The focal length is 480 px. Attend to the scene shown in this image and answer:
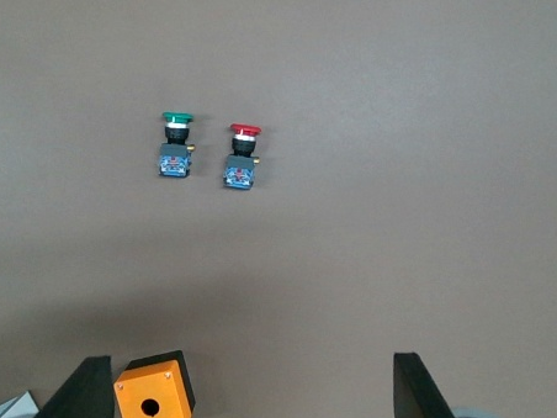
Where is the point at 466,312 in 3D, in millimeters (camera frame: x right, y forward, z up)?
(248, 629, -136)

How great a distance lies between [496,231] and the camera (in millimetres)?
617

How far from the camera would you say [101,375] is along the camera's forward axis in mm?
146

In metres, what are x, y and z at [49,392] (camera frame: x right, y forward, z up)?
(-0.305, 0.646, -0.245)

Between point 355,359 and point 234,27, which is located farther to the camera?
point 355,359

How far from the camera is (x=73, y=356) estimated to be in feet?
2.099

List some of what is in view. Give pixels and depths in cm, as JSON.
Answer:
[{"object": "orange box", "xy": [153, 397], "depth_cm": 57.8}]

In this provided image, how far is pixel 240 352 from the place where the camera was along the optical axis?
63.8 centimetres

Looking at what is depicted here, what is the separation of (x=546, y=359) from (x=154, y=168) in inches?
22.65

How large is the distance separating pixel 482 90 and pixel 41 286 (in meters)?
0.625

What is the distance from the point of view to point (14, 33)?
59.3 cm

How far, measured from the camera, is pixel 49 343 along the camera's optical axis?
25.13 inches

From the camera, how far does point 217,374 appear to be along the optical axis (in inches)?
25.26

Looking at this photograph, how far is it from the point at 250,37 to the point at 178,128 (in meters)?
0.147

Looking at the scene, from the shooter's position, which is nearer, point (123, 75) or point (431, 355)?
point (123, 75)

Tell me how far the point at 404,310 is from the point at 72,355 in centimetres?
44.4

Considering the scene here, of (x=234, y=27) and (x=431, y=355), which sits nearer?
(x=234, y=27)

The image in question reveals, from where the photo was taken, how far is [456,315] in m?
0.630
